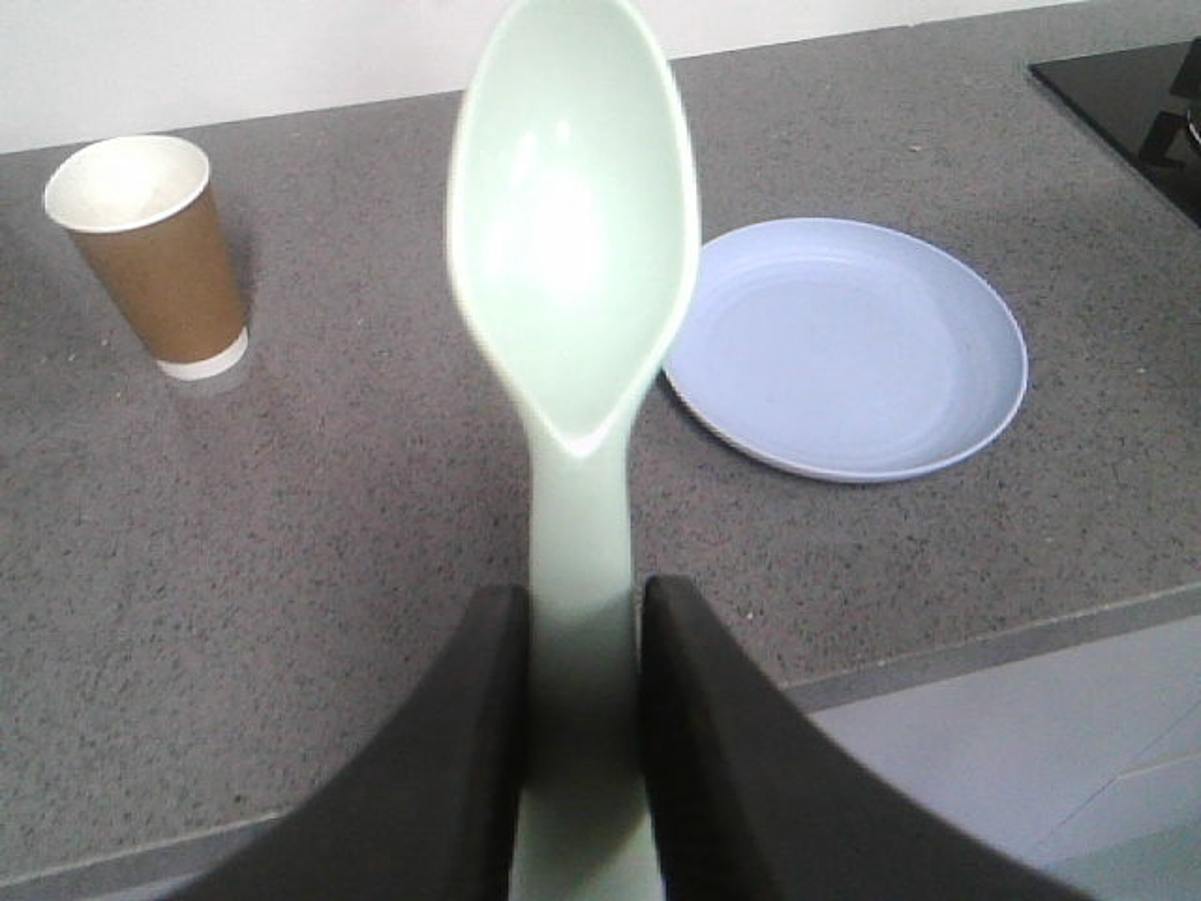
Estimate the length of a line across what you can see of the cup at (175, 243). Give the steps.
True span ≈ 7.7 cm
Endpoints: (109, 292), (217, 213)
Span in the image = √((217 − 109)² + (292 − 213)²) = 134 px
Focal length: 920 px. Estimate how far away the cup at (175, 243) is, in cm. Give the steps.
Distance from the camera = focal length × true span / span in the image = 920 × 7.7 / 134 = 52.9 cm
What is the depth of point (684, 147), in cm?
14.7
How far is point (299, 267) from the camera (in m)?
0.667
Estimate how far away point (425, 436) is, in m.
0.560
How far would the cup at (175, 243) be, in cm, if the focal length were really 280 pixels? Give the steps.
Distance from the camera = focal length × true span / span in the image = 280 × 7.7 / 134 = 16.1 cm
